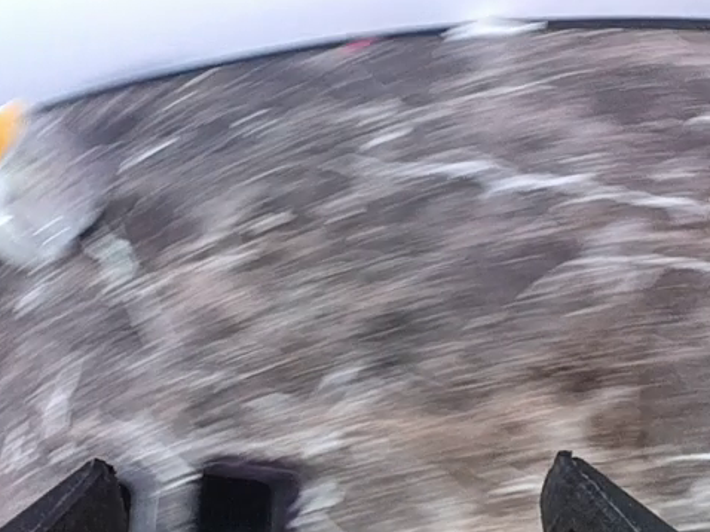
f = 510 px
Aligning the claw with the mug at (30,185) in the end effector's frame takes 26.4 centimeters to the left and 3.9 centimeters down.
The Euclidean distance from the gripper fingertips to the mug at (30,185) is 40.7 centimeters.
